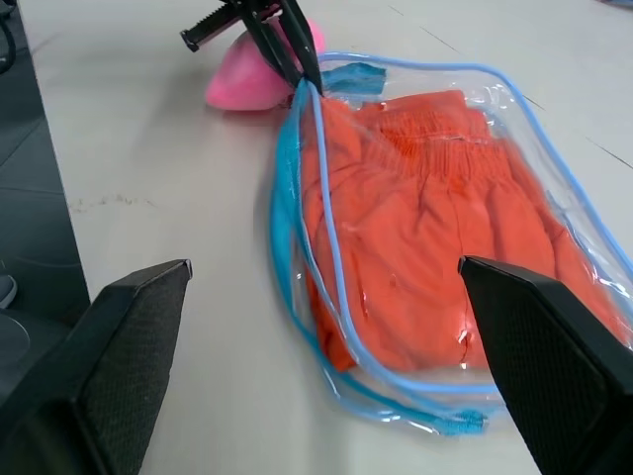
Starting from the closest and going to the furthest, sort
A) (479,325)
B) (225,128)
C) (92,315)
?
(92,315) < (479,325) < (225,128)

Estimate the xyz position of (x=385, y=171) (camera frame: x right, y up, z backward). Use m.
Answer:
(0.049, 0.041, -0.251)

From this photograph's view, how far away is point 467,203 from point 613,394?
19.7cm

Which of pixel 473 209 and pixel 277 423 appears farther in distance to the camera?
pixel 473 209

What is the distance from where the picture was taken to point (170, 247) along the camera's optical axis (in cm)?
24.3

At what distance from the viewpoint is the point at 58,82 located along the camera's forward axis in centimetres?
34.9

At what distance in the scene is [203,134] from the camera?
0.309m

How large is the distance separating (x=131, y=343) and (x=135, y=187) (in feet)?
0.764

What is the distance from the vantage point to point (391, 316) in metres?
0.189

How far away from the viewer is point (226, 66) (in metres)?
0.281

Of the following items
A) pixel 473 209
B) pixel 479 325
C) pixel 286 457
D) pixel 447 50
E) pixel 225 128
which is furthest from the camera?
pixel 447 50

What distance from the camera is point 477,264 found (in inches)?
3.75

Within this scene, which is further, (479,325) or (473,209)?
(473,209)

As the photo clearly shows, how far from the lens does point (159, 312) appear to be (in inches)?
3.20

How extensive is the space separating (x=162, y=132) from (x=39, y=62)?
0.558ft

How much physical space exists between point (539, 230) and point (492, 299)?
0.588ft

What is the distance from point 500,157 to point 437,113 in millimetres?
56

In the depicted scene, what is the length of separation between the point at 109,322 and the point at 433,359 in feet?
0.509

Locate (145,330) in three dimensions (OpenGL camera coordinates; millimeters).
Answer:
(-31, -18, -74)

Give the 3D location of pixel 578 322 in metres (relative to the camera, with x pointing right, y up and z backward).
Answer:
(0.045, -0.014, -0.064)

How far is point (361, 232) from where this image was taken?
212 mm

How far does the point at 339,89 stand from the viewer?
312 millimetres

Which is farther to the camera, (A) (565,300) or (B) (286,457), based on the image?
(B) (286,457)
